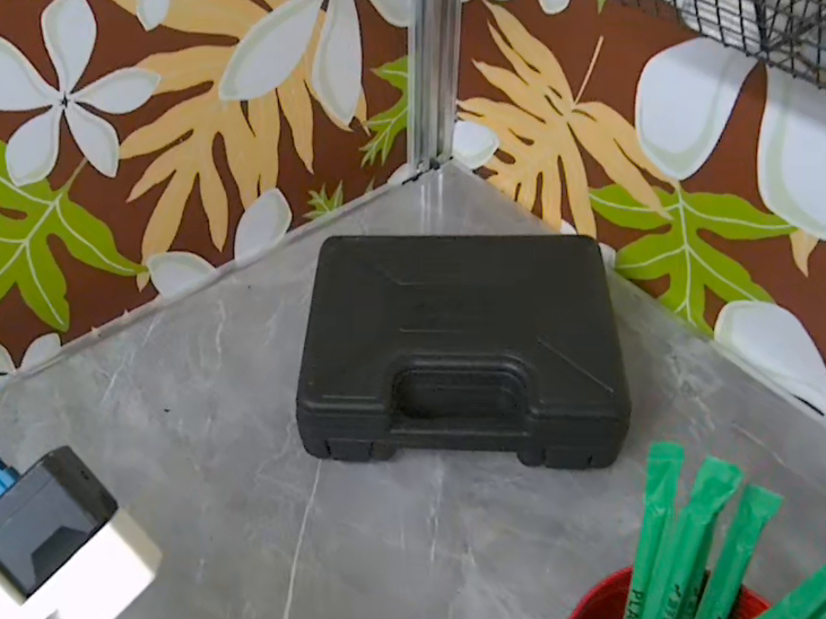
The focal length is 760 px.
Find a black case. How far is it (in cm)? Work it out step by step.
Location: (463, 332)
Edges: (304, 342), (620, 353)
Size in the image = √((620 − 304)² + (353 − 342)²) = 316 px
Actual size ≈ 22.7 cm
Depth = focal length × actual size ÷ size in the image = 760 × 22.7 ÷ 316 = 54.6 cm
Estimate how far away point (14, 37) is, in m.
0.562
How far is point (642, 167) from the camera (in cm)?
64.0
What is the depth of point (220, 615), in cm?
51.4
